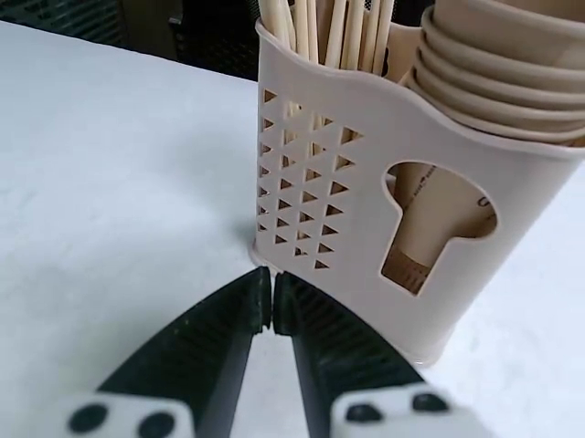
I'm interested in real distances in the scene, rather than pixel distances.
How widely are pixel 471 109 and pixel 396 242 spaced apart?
3.29 inches

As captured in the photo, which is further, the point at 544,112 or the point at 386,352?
the point at 544,112

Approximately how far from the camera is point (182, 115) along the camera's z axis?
0.41 m

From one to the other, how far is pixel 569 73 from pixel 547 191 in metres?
0.04

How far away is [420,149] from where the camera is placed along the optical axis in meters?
0.16

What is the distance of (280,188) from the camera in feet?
0.73

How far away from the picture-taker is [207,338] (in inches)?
3.86

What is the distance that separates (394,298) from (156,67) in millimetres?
383

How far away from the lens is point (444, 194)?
170 millimetres

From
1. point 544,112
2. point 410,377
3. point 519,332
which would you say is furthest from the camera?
point 519,332

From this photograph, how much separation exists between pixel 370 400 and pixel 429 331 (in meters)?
0.17

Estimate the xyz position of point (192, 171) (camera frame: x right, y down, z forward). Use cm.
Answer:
(-8.0, -3.6, 34.9)

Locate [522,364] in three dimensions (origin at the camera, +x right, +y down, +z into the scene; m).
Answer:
(0.143, 0.091, 0.254)

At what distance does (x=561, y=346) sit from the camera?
0.27 meters

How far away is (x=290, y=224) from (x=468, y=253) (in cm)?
9.6

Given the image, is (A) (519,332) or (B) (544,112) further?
(A) (519,332)

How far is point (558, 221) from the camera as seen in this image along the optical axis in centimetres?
34.8

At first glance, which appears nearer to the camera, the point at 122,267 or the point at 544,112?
the point at 544,112

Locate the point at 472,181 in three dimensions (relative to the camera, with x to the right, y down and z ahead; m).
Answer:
(0.068, -0.012, 0.154)

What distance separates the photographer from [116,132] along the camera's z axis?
0.38 meters

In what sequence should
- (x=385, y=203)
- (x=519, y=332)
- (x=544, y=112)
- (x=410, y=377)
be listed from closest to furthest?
(x=410, y=377) < (x=544, y=112) < (x=385, y=203) < (x=519, y=332)

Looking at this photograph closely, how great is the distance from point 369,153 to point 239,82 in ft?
1.06

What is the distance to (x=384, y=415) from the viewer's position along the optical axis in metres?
0.07
